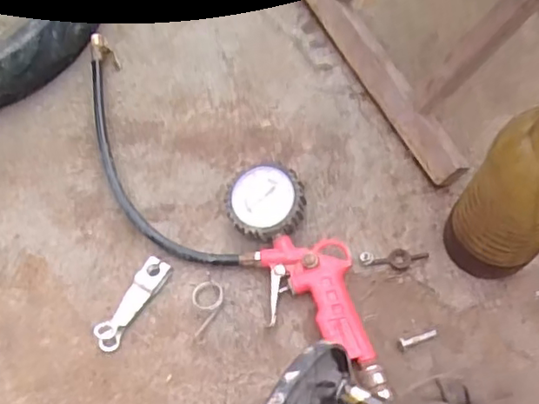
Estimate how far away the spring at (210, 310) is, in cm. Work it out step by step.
Edges: (198, 283), (198, 339)
Physical span: about 5.0 cm
Span in pixels = 339 - 283 = 56 px
Focal length: about 600 px
Depth = focal length * physical span / span in pixels = 600 * 5.0 / 56 = 53.6 cm
